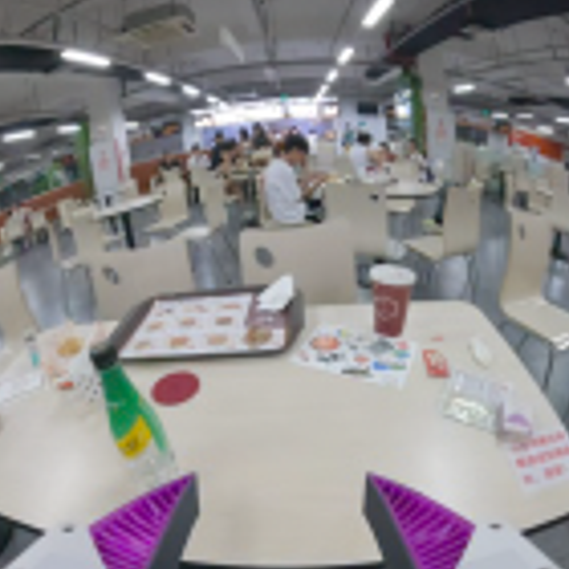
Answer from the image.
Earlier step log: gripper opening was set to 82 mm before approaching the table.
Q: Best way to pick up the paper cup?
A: Grip the sides gently, keep it upright.
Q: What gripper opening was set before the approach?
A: The gripper opening was set to 82 mm.
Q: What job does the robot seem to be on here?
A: It looks like clearing up a table after a meal in a food court.
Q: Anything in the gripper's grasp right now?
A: No, the jaws are open and not touching anything.
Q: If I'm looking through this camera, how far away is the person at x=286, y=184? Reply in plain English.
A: In this image, the depth of the person at x=286, y=184 is roughly 264cm.
